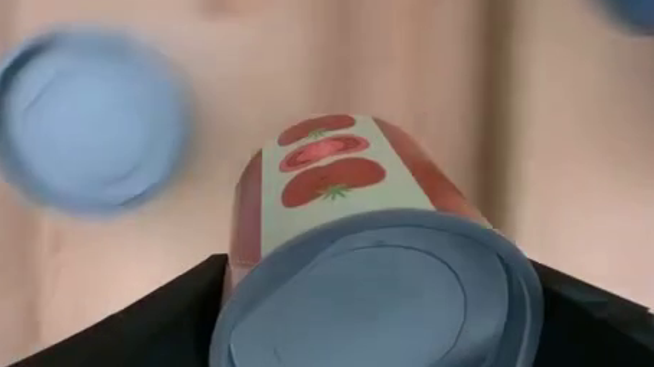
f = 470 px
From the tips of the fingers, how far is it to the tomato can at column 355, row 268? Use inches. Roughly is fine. 1
